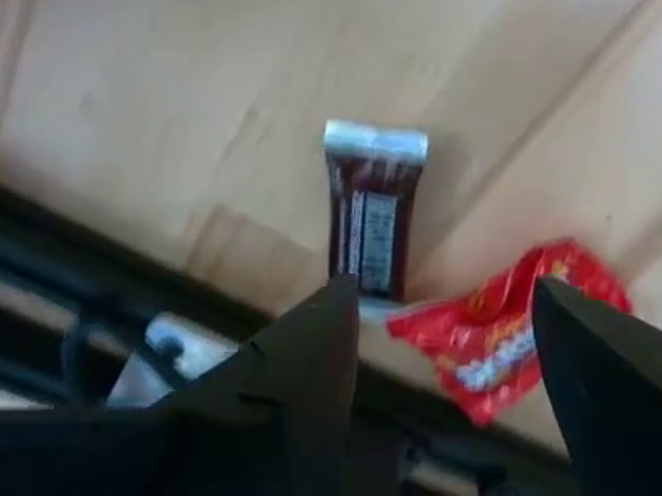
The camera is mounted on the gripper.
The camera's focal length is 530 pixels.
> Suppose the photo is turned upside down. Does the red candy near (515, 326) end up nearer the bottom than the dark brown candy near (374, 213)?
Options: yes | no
no
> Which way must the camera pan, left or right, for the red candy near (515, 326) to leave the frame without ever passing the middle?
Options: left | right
left
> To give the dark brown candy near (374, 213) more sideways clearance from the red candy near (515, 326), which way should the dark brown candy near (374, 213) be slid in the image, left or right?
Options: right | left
left
